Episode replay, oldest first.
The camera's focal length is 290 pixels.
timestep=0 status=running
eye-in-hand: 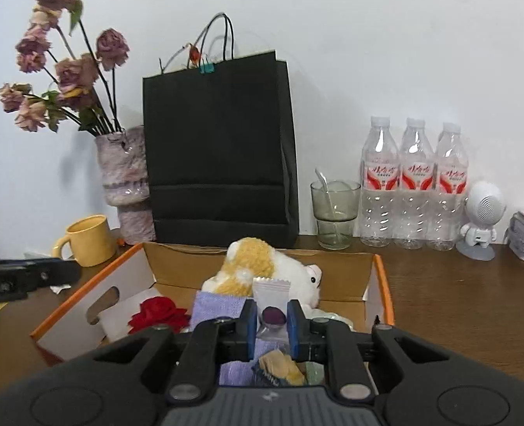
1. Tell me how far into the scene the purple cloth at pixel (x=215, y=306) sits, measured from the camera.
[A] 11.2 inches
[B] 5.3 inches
[A] 11.2 inches
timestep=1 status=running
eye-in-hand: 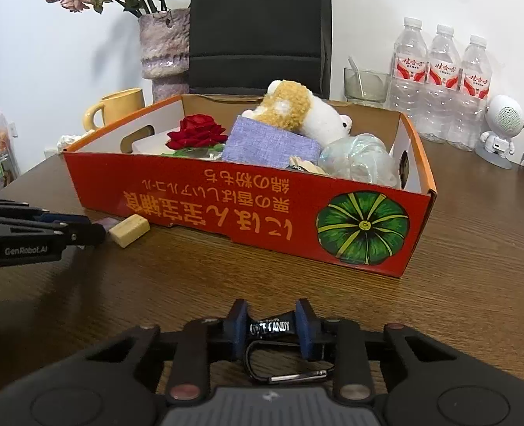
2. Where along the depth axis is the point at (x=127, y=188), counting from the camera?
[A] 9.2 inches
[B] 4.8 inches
[A] 9.2 inches
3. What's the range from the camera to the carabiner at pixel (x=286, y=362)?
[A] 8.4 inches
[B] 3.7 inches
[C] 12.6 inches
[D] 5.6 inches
[D] 5.6 inches
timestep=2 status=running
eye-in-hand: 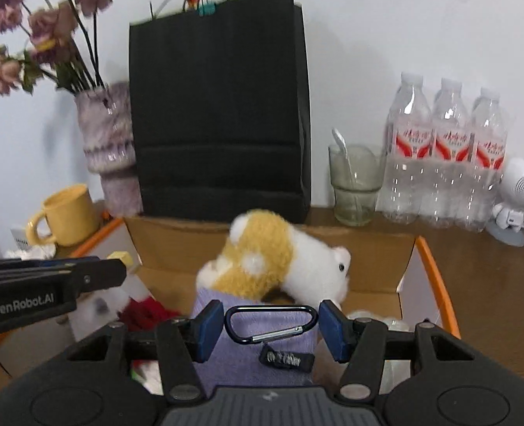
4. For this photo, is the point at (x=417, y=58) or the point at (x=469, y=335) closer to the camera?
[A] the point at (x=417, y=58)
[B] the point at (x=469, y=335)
[B] the point at (x=469, y=335)
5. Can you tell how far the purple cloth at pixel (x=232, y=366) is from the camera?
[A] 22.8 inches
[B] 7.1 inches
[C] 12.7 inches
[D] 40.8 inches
[B] 7.1 inches
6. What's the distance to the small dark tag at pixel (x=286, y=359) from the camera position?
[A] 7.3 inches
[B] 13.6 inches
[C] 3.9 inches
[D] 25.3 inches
[A] 7.3 inches
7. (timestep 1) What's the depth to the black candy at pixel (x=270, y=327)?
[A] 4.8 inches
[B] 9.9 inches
[A] 4.8 inches
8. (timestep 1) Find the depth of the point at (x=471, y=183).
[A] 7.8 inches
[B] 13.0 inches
[B] 13.0 inches
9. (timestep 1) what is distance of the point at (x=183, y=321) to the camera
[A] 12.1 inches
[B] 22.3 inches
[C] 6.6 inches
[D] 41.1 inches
[C] 6.6 inches
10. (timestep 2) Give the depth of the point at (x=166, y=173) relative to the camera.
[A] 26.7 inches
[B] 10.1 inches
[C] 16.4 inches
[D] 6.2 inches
[C] 16.4 inches
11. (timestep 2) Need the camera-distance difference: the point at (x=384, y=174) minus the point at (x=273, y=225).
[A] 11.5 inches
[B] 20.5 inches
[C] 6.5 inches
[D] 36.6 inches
[C] 6.5 inches
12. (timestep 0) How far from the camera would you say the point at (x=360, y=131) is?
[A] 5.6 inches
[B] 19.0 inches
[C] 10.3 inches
[B] 19.0 inches
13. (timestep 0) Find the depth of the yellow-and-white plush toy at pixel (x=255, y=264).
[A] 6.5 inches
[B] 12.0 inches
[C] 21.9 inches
[B] 12.0 inches
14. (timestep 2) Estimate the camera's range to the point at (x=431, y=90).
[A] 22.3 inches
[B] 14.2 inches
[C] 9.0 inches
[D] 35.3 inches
[B] 14.2 inches
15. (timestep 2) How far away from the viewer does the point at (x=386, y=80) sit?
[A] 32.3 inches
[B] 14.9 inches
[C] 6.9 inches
[B] 14.9 inches
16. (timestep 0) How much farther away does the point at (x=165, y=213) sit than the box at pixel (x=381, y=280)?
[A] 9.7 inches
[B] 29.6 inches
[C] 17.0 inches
[A] 9.7 inches
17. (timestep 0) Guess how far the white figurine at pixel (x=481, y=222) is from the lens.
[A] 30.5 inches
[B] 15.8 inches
[B] 15.8 inches
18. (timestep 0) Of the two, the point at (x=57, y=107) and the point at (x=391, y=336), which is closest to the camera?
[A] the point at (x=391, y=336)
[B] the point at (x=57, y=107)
[A] the point at (x=391, y=336)
